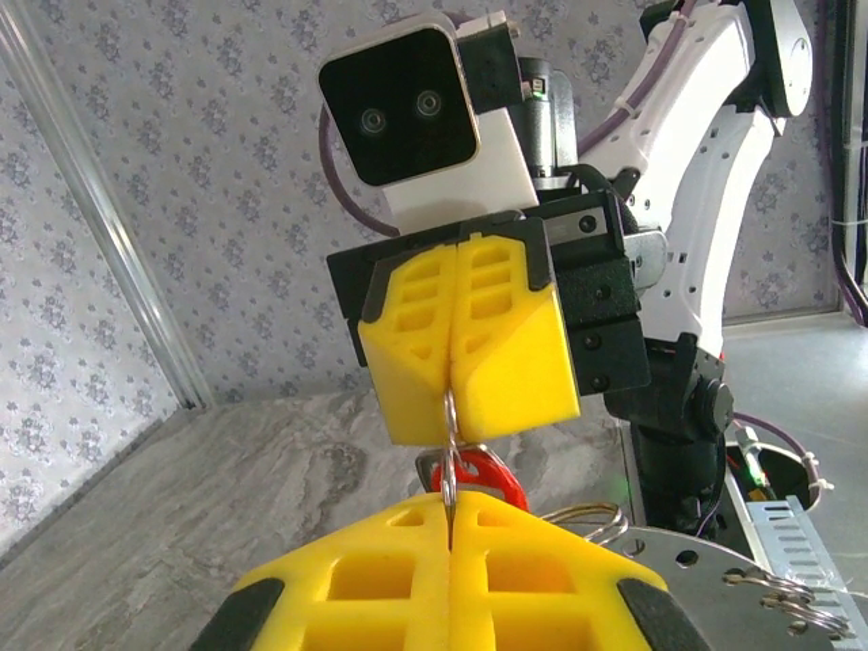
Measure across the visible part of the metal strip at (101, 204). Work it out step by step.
True span ~ 5.6 cm
Edges: (83, 214), (117, 197)
Span in pixels = sqrt((117 - 83)**2 + (214 - 197)**2) = 38 px
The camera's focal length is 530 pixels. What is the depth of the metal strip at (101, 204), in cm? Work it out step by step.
Distance from the camera = focal length * true span / span in pixels = 530 * 5.6 / 38 = 78.1 cm
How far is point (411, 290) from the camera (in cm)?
14.4
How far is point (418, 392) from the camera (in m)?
0.114
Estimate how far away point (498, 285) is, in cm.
13.2
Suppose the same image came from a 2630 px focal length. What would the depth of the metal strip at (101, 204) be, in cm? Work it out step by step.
Distance from the camera = focal length * true span / span in pixels = 2630 * 5.6 / 38 = 387.6 cm
